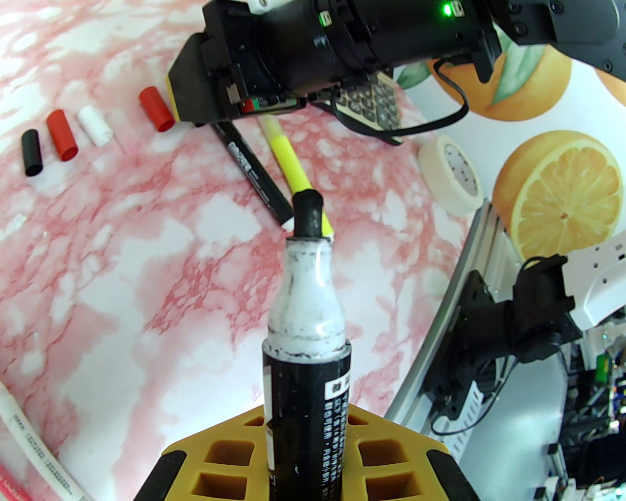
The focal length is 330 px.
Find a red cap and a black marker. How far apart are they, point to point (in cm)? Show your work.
Red cap: pixel (153, 103), depth ≈ 20.7 cm
Black marker: pixel (307, 350), depth ≈ 4.9 cm
Gap across the image ≈ 16.7 cm
Depth gap = 20.7 − 4.9 = 15.8 cm
Straight-line distance = √(gap across the image² + depth gap²) = √(16.7² + 15.8²) = 23.0 cm
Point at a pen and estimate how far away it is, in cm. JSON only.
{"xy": [285, 155], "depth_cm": 26.3}
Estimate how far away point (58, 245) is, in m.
0.155
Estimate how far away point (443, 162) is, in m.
0.383
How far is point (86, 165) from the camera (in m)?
0.178
